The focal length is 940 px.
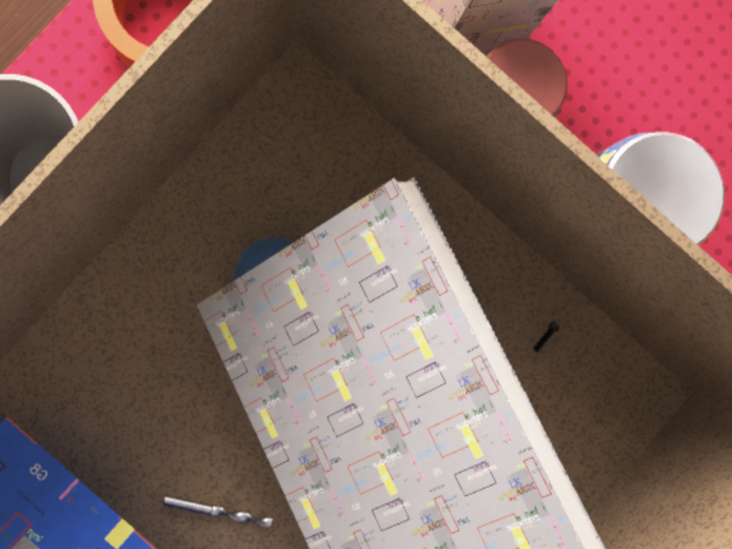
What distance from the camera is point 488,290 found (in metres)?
0.686

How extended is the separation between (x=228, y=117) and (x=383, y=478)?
0.932 feet

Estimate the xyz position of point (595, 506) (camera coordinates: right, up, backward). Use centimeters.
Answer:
(16.5, -16.7, -68.4)

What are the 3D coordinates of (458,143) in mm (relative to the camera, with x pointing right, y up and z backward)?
(59, 84, -607)

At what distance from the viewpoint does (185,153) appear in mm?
660

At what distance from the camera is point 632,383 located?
0.691 m

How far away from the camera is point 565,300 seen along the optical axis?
2.266ft

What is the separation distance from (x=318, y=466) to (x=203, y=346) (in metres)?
0.140

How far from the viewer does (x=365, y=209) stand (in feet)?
1.791

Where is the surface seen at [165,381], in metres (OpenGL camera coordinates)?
(-0.142, -0.075, -0.665)

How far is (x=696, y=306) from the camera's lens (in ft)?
1.745

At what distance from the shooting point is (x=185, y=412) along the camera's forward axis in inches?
26.17

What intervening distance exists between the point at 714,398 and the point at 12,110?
0.509 meters

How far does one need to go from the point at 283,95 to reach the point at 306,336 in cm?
20.1

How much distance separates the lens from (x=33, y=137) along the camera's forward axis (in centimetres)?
66.1

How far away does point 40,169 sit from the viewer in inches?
17.81
